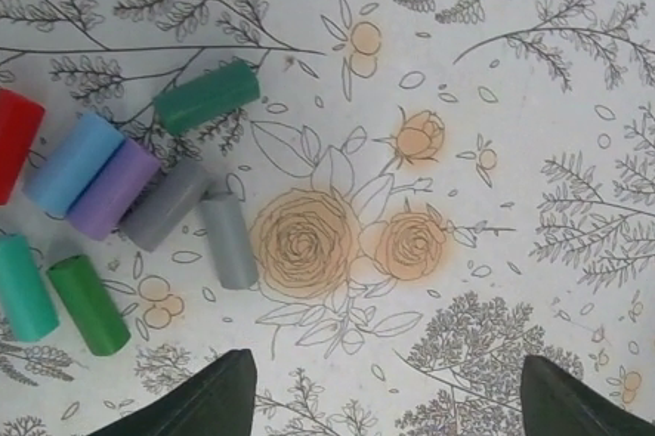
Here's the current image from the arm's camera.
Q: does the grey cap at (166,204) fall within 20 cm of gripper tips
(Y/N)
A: Y
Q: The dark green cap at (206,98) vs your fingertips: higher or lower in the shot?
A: higher
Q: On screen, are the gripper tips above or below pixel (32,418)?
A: above
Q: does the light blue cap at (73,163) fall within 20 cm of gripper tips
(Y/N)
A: Y
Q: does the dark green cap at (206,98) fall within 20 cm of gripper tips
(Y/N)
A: Y
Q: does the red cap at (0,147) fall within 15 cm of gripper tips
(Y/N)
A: Y
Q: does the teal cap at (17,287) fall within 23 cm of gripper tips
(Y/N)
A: Y
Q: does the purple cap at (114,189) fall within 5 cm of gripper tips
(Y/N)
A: N
